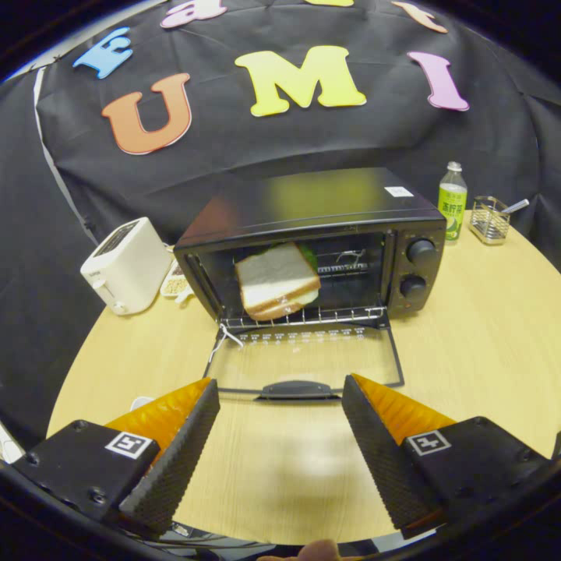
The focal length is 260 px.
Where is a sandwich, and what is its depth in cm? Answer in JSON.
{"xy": [276, 273], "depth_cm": 34.7}
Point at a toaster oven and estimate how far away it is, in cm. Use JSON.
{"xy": [355, 220], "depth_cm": 25.6}
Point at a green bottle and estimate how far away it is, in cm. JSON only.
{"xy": [452, 197], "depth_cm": 40.2}
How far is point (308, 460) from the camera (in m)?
0.23
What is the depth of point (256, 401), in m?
0.31
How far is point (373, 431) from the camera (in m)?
0.09
